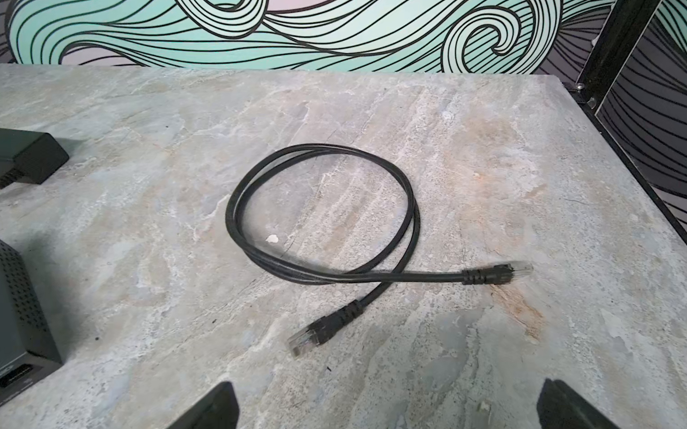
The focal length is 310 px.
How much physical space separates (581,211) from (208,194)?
30.8 cm

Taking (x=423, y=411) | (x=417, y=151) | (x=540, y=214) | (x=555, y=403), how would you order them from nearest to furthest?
(x=555, y=403), (x=423, y=411), (x=540, y=214), (x=417, y=151)

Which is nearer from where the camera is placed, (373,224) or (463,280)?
(463,280)

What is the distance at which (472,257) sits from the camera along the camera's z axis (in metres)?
0.210

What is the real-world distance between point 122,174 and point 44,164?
5.6 cm

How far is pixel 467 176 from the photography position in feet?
0.866

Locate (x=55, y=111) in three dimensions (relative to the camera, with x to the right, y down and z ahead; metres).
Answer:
(-0.291, -0.099, 0.367)

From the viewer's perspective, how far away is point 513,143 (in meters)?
0.288

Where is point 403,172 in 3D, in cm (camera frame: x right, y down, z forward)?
(5.4, -3.4, 26.2)

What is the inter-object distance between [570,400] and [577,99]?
42.8cm

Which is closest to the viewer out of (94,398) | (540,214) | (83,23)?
(94,398)

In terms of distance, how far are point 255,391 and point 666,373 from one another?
232 millimetres

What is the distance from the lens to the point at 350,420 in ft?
0.513

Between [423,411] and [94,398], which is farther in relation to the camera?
[94,398]

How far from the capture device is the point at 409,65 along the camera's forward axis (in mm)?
410

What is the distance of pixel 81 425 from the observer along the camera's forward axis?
0.171 m

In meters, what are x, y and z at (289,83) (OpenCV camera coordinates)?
(-0.061, -0.146, 0.384)

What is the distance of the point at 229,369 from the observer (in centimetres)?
18.0

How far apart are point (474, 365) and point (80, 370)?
216mm

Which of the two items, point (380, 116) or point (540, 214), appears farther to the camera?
point (380, 116)

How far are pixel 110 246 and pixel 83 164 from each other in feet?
0.350

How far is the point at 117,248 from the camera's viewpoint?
0.794ft

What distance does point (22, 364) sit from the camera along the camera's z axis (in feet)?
0.565
